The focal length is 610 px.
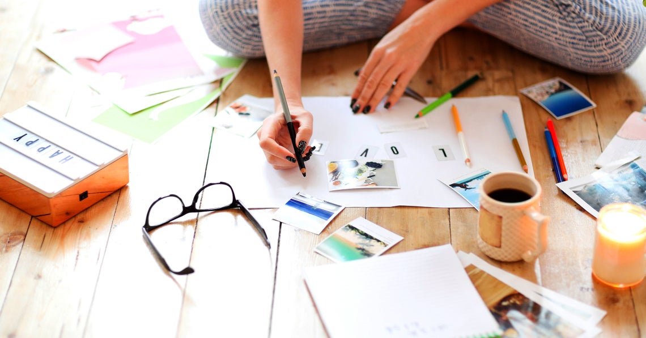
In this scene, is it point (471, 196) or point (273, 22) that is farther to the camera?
point (273, 22)

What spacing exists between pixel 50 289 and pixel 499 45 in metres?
1.40

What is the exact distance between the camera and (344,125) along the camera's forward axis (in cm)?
151

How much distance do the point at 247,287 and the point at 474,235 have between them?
444 millimetres

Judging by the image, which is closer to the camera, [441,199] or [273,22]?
[441,199]

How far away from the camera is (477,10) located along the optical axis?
63.6 inches

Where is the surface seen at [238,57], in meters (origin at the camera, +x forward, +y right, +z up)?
(1.83, -0.25, 0.34)

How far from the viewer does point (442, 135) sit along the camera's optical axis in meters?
1.46

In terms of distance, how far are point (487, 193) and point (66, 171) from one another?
2.73ft

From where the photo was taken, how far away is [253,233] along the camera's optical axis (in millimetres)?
1214

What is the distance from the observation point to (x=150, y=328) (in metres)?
1.03

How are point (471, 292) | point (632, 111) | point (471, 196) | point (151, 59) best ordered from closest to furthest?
1. point (471, 292)
2. point (471, 196)
3. point (632, 111)
4. point (151, 59)

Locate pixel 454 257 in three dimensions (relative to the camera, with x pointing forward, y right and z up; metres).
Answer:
(1.11, 0.24, -0.16)

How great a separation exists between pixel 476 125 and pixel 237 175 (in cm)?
59

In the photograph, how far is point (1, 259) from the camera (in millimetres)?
1195

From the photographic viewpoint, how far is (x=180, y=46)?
74.2 inches

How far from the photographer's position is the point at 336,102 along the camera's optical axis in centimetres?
161

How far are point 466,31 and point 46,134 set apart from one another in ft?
4.14

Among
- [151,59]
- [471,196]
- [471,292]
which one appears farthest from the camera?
[151,59]

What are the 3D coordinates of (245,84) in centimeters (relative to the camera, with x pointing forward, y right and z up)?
(171, -22, 24)

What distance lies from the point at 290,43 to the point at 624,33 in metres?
0.85

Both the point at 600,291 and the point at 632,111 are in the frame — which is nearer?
the point at 600,291

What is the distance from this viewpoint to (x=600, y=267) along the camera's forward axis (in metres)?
1.05
